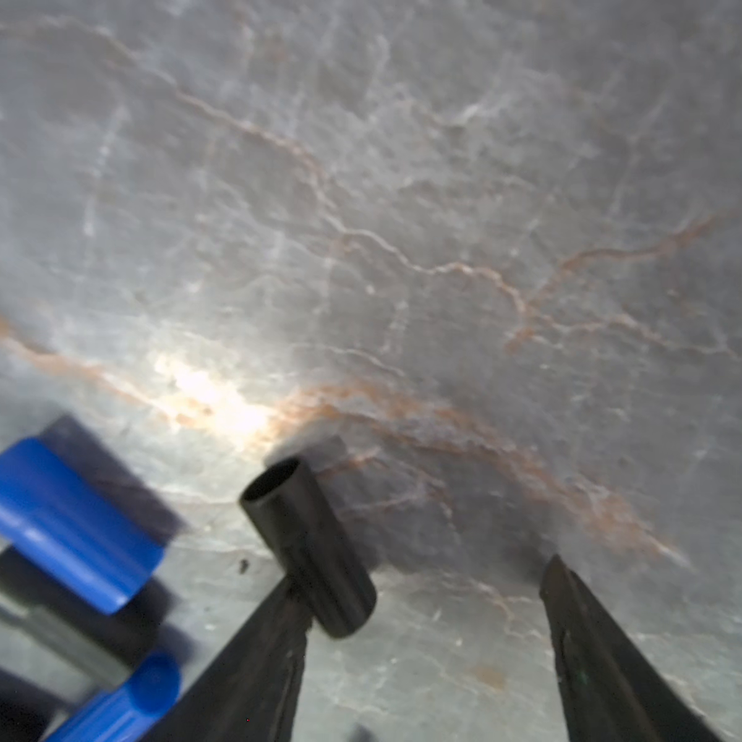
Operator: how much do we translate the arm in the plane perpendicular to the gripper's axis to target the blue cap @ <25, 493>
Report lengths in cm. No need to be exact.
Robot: 7 cm to the left and 3 cm up
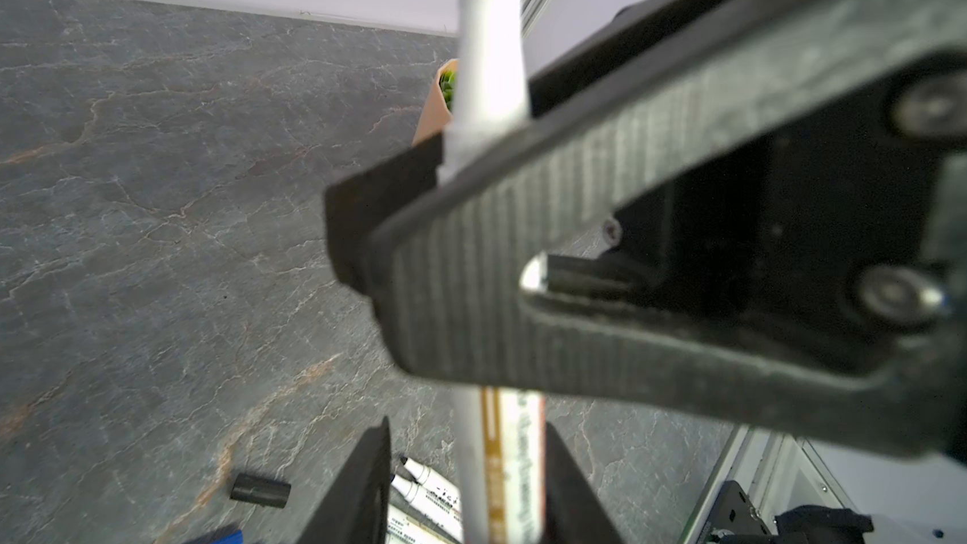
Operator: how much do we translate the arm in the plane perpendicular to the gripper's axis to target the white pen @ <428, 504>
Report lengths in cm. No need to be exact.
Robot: 2 cm to the left and 21 cm down
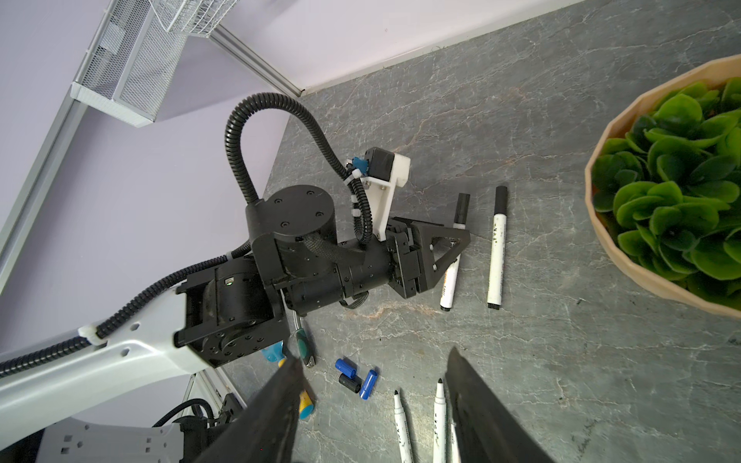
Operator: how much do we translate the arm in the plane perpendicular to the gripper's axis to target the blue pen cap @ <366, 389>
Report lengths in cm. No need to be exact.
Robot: 1 cm to the left and 27 cm down
